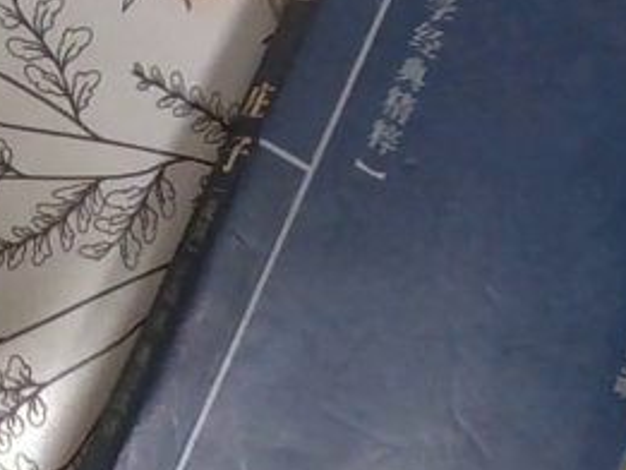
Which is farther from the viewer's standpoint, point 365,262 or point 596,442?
point 596,442

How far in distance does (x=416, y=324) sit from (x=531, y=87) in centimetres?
4.1

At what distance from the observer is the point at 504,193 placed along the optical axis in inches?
5.66

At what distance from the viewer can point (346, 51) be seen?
0.130 m

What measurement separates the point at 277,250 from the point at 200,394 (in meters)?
0.022

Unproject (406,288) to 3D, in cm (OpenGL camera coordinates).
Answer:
(1.4, -0.8, -13.7)

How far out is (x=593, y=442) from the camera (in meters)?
0.156

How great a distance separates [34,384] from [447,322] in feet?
0.197

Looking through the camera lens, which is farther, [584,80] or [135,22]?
[584,80]

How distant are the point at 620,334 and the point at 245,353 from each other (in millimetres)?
68

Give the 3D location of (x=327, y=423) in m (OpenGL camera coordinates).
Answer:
(0.002, -0.027, -0.132)

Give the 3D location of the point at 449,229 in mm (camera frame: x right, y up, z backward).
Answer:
(20, 1, -139)

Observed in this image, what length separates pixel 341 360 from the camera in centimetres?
13.2

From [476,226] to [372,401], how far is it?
0.031m

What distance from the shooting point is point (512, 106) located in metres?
0.144

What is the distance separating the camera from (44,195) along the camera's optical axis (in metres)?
0.123

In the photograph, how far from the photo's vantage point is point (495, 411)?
0.480ft

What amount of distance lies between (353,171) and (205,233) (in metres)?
0.023

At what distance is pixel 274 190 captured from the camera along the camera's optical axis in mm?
126

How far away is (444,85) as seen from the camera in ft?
0.452
